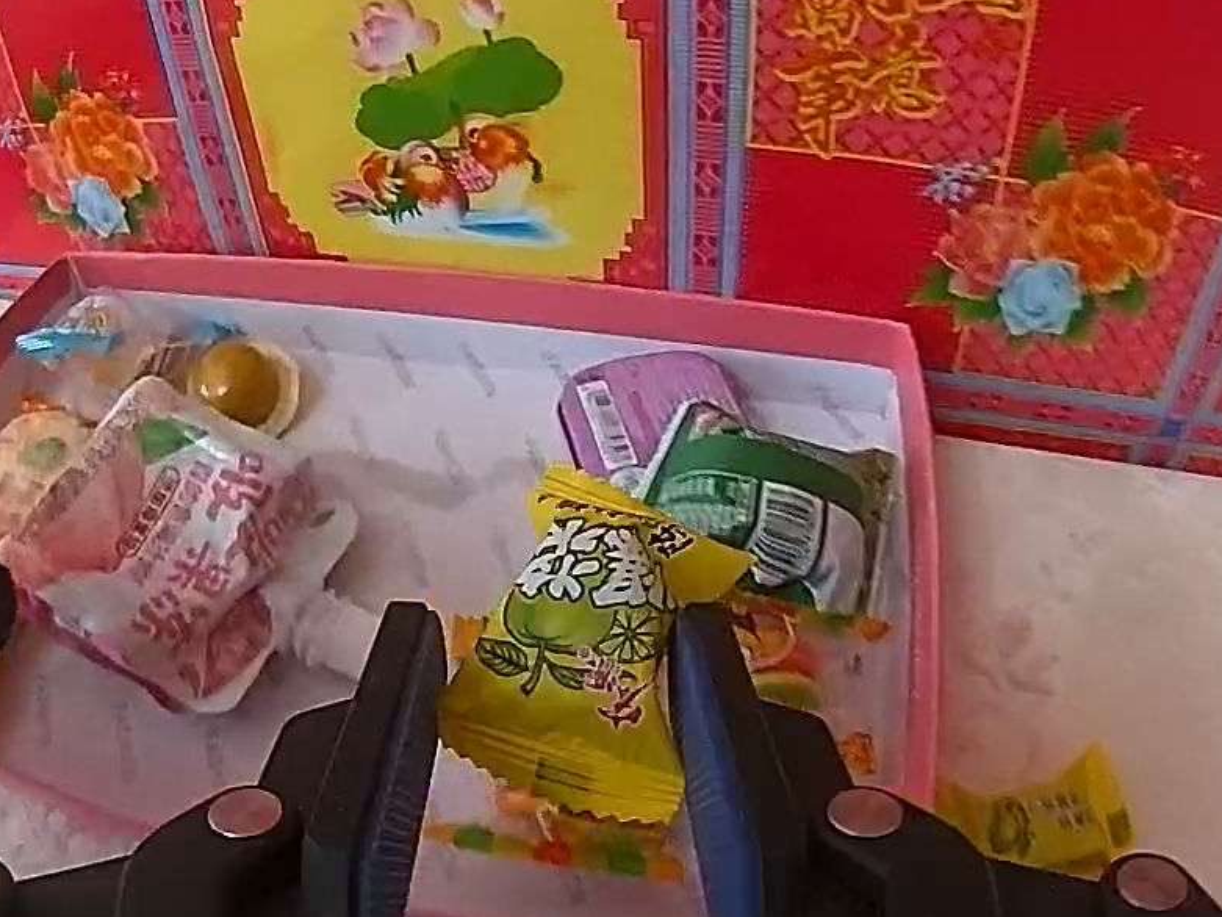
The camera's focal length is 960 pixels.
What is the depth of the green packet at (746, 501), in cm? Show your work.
Actual size ≈ 5.5 cm
Edges: (648, 473), (878, 539)
Size in pixels = √((878 − 648)² + (539 − 473)²) = 239 px
Depth = focal length × actual size / size in pixels = 960 × 5.5 / 239 = 22.1 cm
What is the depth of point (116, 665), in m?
0.200
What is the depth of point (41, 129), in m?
0.279
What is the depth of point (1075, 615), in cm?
21.4
